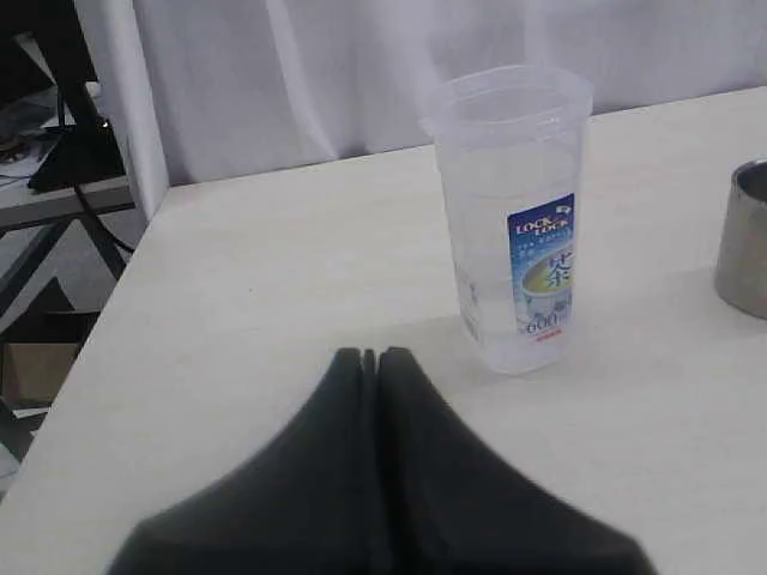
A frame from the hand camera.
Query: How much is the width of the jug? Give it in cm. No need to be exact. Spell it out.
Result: Seven centimetres
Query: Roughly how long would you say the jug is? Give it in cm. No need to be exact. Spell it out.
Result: Eighteen centimetres
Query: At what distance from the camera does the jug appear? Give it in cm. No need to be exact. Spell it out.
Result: Thirty centimetres
